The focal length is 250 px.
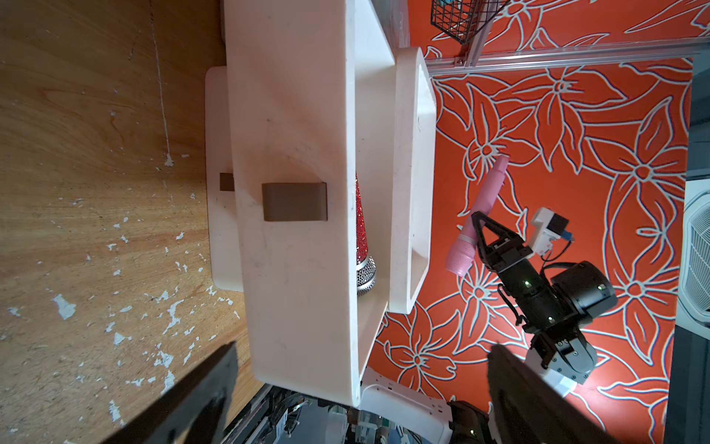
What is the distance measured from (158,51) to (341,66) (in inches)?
9.16

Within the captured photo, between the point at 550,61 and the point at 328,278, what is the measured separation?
2.873 ft

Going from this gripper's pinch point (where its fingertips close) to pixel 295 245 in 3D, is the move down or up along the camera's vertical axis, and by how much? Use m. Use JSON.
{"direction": "up", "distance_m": 0.033}

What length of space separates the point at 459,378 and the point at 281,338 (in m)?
0.82

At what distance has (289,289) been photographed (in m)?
0.16

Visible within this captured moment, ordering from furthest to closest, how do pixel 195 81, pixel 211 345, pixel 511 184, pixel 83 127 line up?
pixel 511 184, pixel 211 345, pixel 195 81, pixel 83 127

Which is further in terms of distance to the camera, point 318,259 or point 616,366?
point 616,366

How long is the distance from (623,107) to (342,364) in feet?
3.06

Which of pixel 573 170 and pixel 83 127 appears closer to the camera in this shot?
pixel 83 127

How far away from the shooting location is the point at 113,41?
8.19 inches

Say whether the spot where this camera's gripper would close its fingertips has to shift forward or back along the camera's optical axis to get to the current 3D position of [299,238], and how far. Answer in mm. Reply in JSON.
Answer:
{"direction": "forward", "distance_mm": 55}

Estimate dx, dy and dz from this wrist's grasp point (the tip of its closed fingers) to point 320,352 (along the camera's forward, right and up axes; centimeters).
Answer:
(6.5, -2.4, -3.2)

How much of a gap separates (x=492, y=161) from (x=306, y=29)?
740mm

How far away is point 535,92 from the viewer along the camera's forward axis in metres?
0.70

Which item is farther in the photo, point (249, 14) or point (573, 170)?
point (573, 170)

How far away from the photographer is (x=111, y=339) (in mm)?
218

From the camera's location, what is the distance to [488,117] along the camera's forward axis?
73.5cm

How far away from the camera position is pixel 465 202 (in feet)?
2.48

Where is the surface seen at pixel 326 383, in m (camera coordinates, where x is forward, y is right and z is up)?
(0.162, -0.021, -0.103)

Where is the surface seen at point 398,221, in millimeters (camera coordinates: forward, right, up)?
(247, 41, -6)

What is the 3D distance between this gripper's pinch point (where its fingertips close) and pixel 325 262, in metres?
0.06

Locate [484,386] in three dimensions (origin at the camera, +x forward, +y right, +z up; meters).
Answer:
(0.761, 0.390, -0.493)

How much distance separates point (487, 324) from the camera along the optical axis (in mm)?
753

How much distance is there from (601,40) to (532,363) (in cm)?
74.8

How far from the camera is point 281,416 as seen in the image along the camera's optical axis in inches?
20.49

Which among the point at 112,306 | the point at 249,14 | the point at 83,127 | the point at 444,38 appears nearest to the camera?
the point at 249,14

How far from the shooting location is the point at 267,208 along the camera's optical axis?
14.2 centimetres
